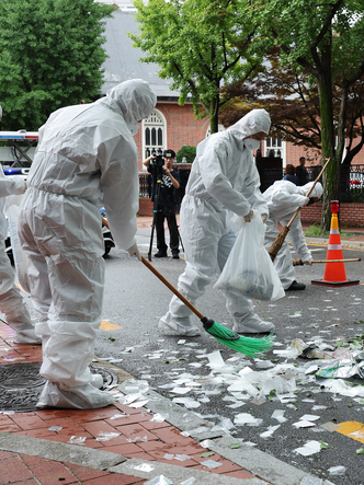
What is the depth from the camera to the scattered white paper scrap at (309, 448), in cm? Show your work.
Opposite edges: (294, 452), (319, 442)
Real span across the view ≈ 13.5 cm
Span in the image = sqrt((319 - 294)^2 + (452 - 442)^2) = 27 px
Focal length ≈ 640 px
Depth = focal length * real span / span in the image = 640 * 13.5 / 27 = 320.0 cm
